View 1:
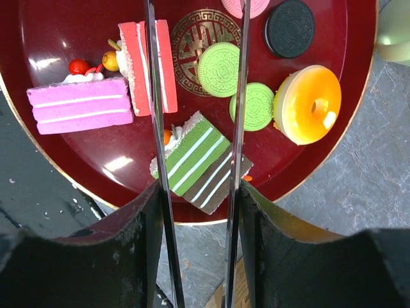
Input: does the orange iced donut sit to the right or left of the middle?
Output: right
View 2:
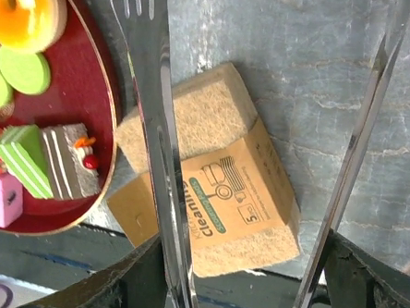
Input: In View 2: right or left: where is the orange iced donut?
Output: left
